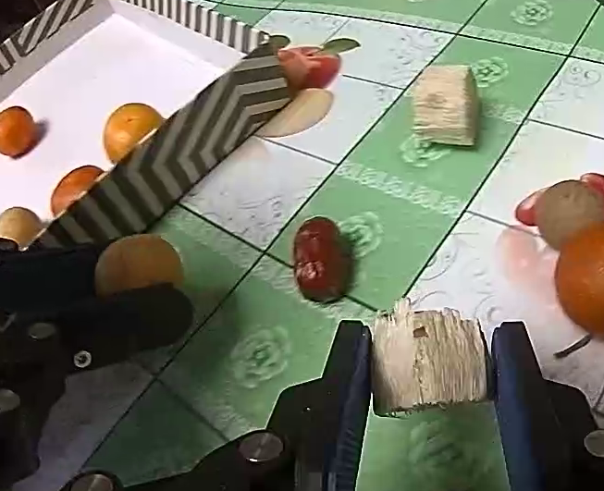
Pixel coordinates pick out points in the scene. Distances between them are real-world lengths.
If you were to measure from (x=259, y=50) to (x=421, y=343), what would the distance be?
0.164 meters

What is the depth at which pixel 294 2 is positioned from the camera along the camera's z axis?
0.331 m

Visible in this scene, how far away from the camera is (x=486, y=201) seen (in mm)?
184

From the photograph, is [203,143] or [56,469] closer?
[56,469]

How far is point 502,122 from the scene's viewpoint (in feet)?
0.668

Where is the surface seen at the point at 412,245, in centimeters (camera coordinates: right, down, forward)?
(3.6, 0.0, 18.5)

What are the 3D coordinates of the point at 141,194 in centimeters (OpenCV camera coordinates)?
(-6.7, -2.0, 22.9)

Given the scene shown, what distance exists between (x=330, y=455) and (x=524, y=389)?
0.112 ft

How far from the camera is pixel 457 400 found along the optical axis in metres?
0.108

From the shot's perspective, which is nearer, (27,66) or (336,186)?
(336,186)

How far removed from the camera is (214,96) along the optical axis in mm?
229

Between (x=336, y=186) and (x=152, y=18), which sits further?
(x=152, y=18)

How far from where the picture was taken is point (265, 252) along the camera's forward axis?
208 millimetres

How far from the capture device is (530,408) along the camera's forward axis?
0.274 ft

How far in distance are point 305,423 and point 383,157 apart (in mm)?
142

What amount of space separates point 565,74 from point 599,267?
0.117m

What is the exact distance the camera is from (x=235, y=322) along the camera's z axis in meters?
0.193
